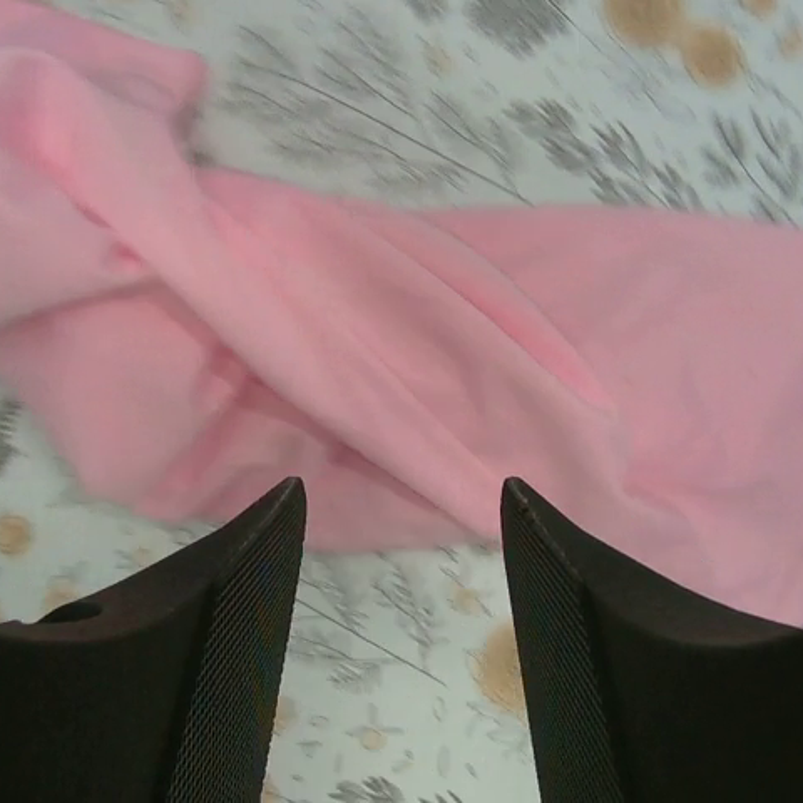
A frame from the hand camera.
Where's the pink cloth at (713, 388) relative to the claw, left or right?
Right.

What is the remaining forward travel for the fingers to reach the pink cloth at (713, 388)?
About 12.6 centimetres.

